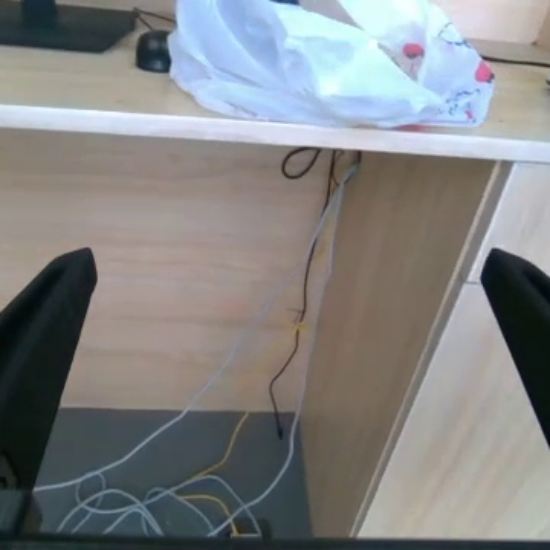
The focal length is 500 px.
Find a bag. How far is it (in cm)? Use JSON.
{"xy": [323, 61], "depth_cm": 30.3}
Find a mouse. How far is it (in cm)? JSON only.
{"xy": [153, 58], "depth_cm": 49.1}
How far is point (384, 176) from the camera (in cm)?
72.9
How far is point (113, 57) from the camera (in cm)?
53.4
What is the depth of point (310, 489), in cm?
113.4
